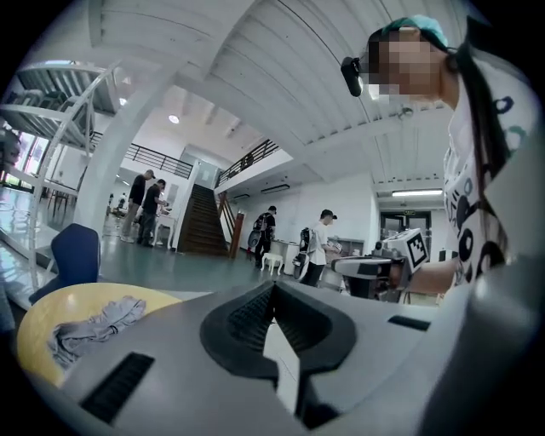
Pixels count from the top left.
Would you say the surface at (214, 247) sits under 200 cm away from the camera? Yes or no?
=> no
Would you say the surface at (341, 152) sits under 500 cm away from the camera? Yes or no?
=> yes
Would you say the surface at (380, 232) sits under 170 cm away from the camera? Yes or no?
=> no
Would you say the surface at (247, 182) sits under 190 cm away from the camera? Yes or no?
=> no
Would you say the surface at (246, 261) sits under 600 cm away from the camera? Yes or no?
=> yes
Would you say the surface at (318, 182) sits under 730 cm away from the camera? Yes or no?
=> yes
